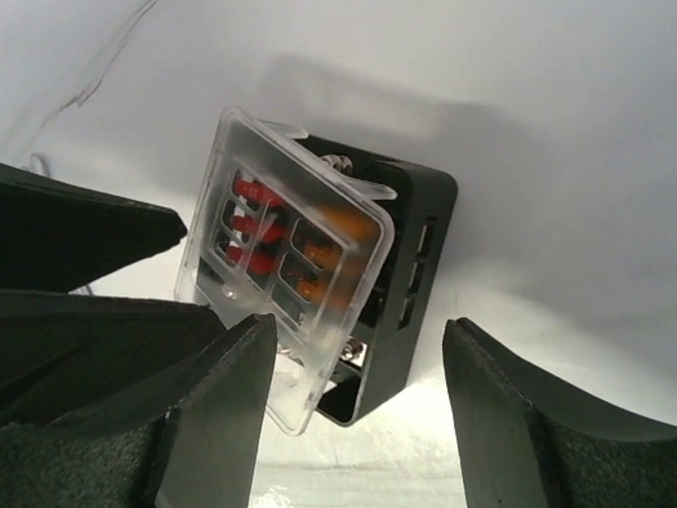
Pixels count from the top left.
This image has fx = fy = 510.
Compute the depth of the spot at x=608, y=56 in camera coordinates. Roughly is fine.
The depth is 138mm.
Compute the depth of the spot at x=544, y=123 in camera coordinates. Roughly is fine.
The depth is 151mm.
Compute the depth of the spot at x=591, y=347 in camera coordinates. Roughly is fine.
The depth is 148mm.
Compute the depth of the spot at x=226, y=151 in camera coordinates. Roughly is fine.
The depth is 185mm.
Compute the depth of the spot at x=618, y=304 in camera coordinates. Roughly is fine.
The depth is 142mm.
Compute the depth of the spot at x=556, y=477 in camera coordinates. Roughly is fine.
The depth is 65mm.
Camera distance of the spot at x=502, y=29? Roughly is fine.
I'd estimate 156mm.
